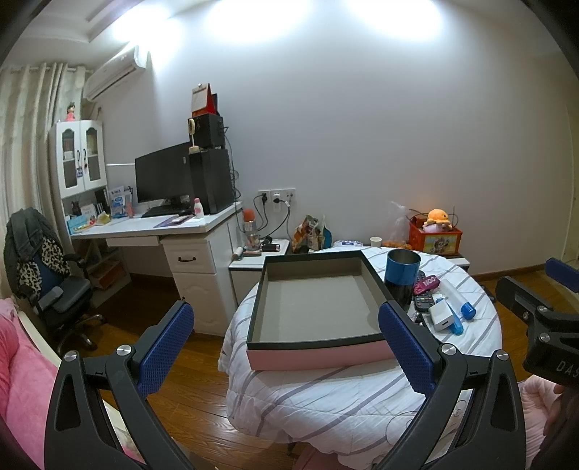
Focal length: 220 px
What's the extra depth of the point at (115, 199) beyond the point at (342, 382), in metres? Leave out the unit.
1.38
If you measured from the camera, would the point at (342, 376) or the point at (303, 226) be closer?
point at (342, 376)
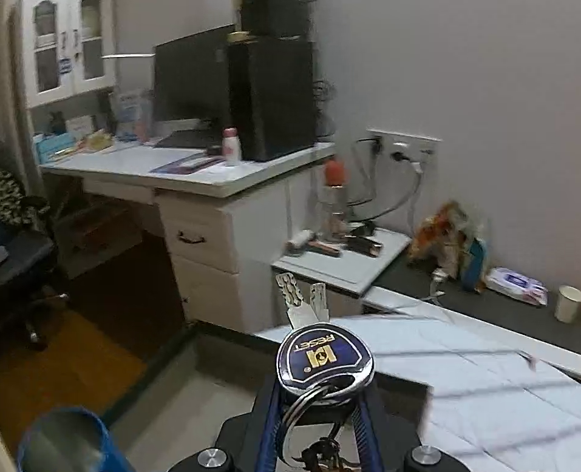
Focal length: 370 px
What's the extra depth of the point at (87, 338) beyond the point at (376, 306), in metres? Leave out the unit.
0.53
If you measured from the camera, would the point at (403, 117) or the point at (434, 465) be closer?
point at (434, 465)
